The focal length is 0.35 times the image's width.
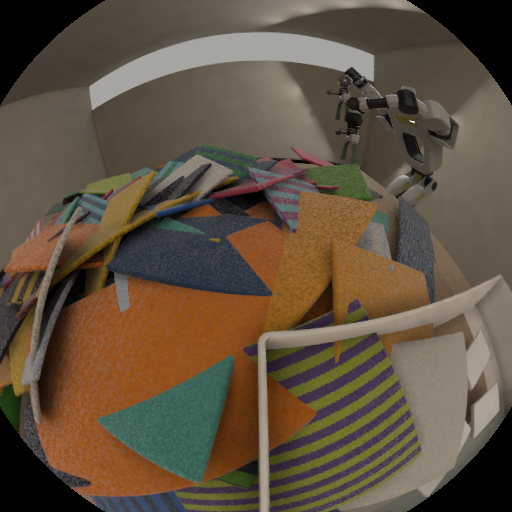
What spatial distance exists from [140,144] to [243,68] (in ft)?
7.006

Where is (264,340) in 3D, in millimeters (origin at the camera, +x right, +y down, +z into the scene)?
(6, 64, 126)

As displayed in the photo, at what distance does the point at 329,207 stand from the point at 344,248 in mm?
136

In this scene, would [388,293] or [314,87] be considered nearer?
[388,293]

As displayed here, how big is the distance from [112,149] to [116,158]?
0.217m

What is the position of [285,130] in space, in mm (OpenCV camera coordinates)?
(465, -1977, 2315)

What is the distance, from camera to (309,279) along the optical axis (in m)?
0.200

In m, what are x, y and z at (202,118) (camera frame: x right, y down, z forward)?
(-0.835, -2.147, 2.133)

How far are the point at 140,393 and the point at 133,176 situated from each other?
0.989 meters

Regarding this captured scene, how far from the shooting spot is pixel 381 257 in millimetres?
213

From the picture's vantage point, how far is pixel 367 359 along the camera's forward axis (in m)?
0.130

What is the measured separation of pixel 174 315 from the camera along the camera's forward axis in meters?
0.171

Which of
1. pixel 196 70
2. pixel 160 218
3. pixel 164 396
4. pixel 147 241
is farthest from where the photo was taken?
pixel 196 70

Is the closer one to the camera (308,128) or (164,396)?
(164,396)

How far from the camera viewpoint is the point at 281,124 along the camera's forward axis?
224.6cm

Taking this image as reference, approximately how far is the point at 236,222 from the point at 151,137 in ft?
10.753

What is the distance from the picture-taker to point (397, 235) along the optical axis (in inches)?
16.37

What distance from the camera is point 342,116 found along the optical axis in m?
2.044

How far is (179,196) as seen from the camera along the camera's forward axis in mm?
299

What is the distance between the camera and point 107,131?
1.929 metres

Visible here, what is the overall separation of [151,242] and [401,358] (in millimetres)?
373

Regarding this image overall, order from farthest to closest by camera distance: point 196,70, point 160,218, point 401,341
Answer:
1. point 196,70
2. point 160,218
3. point 401,341

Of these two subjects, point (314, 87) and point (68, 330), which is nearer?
point (68, 330)
